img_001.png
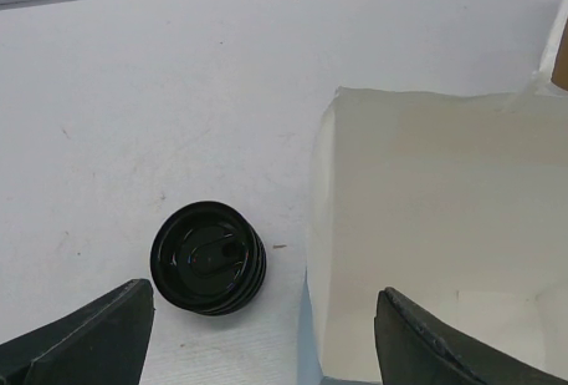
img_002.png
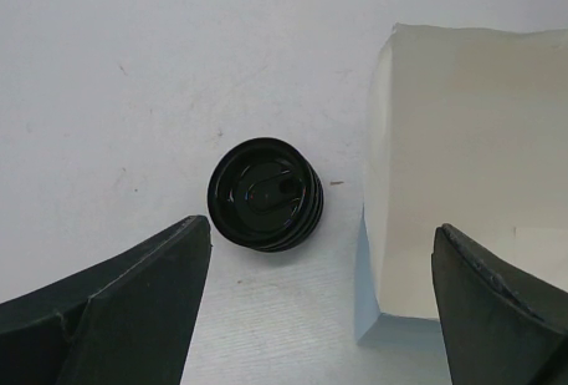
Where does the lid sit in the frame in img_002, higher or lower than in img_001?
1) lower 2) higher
2

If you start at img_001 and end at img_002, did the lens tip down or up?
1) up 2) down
2

